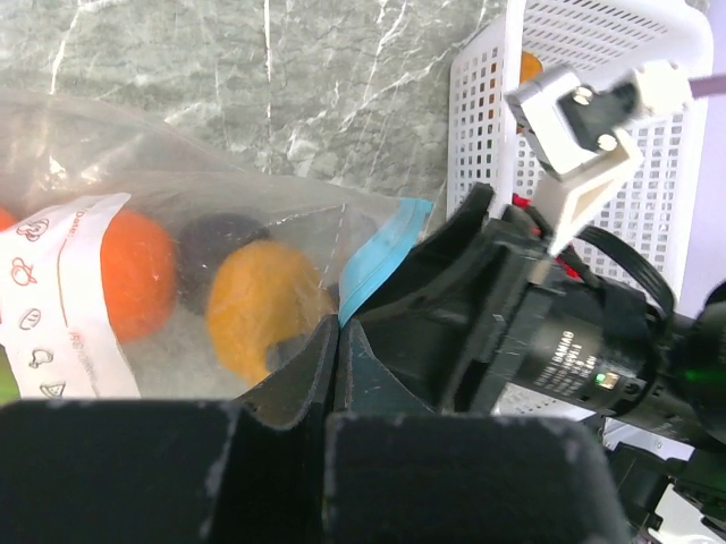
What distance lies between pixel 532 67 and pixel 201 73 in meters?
0.265

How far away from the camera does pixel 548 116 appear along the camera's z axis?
163mm

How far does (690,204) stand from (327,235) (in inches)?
13.97

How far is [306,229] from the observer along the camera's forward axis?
1.124ft

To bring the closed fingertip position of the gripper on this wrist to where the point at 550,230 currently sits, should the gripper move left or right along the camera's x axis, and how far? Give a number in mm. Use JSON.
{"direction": "right", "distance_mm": 80}

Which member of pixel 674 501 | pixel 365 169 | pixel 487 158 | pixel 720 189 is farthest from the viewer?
pixel 720 189

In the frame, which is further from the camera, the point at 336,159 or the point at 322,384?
the point at 336,159

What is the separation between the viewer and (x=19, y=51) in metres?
0.241

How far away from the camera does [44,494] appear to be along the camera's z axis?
29 mm

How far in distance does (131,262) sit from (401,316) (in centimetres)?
14.5

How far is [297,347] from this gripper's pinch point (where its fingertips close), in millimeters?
58

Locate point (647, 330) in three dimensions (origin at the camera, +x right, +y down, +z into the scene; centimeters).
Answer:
(12.1, 2.3, 18.6)

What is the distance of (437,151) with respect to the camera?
0.392 metres

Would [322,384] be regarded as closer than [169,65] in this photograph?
Yes

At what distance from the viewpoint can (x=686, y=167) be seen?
16.41 inches

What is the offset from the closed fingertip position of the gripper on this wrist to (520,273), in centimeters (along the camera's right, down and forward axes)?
(6.1, -1.8, 0.4)

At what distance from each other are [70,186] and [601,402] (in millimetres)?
308

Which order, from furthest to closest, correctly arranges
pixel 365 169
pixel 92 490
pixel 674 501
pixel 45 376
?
1. pixel 674 501
2. pixel 365 169
3. pixel 45 376
4. pixel 92 490

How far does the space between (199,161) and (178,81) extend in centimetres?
5.1

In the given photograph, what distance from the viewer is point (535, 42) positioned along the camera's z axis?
376 mm

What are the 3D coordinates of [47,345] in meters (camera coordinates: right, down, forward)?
(-0.139, 0.031, 0.194)

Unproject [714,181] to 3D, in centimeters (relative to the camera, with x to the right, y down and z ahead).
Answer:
(50.2, -13.3, 62.5)

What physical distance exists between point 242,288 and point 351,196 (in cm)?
17.2

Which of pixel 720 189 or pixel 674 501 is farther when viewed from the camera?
pixel 720 189

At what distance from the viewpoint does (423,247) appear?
0.770 feet

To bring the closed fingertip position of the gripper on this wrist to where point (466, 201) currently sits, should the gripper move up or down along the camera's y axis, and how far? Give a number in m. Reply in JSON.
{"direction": "up", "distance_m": 0.055}

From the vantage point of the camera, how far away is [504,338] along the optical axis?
0.560 ft
